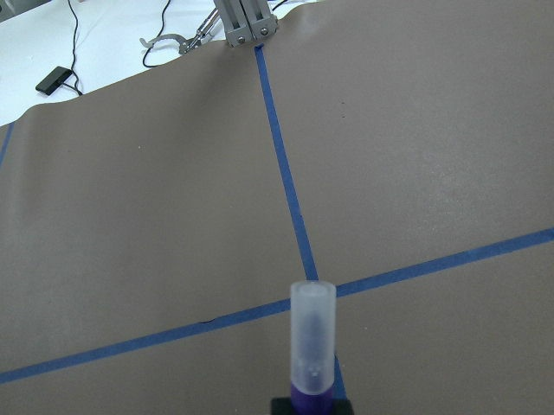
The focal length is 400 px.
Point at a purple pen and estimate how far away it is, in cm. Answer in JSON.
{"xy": [312, 297], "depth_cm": 13.4}
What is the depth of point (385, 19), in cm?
49.6
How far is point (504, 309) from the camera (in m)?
0.28
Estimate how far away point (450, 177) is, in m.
0.35
